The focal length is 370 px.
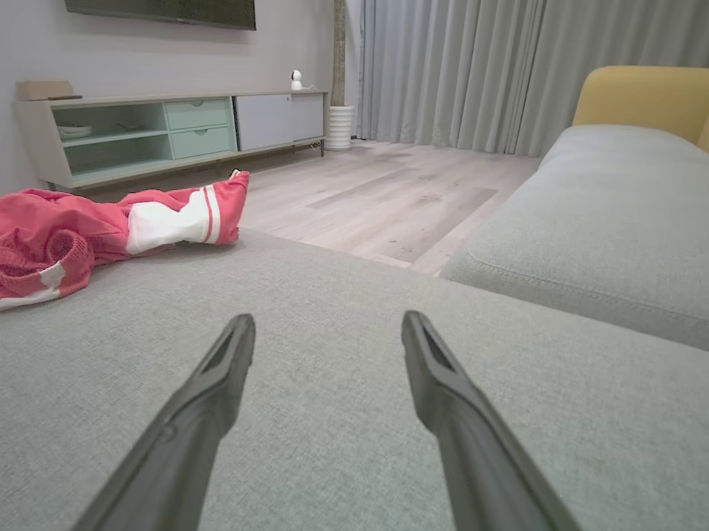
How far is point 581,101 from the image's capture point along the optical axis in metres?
2.452

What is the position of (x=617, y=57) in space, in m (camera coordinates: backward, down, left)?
(-2.871, -1.516, -1.911)

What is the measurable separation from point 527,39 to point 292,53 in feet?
6.130

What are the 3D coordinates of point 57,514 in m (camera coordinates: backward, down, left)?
(-0.148, 0.117, 0.140)

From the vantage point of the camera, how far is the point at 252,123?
7.828 ft

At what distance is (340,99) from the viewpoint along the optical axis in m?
3.407

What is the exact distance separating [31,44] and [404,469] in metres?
2.403

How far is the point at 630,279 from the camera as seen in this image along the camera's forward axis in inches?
18.17

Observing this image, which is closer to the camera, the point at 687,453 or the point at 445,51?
the point at 687,453

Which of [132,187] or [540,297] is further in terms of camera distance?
[132,187]

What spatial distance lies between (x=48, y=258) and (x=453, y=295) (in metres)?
0.387

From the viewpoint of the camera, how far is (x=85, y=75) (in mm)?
1840

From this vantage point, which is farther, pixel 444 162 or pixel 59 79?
pixel 444 162

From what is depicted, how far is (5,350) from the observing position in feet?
0.815

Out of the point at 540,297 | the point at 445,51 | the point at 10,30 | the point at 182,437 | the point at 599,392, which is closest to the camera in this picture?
the point at 182,437

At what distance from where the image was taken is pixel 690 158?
1233mm

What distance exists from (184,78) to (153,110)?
0.537 m

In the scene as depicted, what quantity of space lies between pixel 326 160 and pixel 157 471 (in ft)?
10.030

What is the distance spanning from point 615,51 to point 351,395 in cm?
364.5

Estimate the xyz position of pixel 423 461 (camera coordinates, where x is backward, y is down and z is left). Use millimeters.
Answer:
(-177, 97, -34)

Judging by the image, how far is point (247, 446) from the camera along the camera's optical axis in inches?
7.11

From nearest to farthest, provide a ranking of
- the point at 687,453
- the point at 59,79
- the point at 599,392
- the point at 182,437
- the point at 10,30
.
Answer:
the point at 182,437
the point at 687,453
the point at 599,392
the point at 10,30
the point at 59,79

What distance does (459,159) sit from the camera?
3165 millimetres
